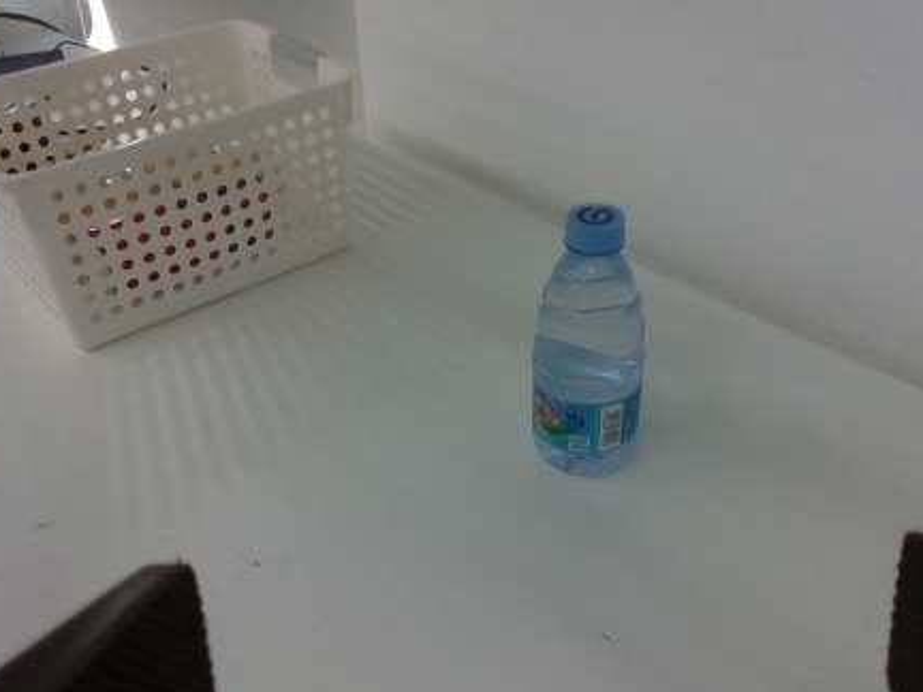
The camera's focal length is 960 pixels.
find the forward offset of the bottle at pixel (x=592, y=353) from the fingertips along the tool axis 0.403m
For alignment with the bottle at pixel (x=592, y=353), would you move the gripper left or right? Right
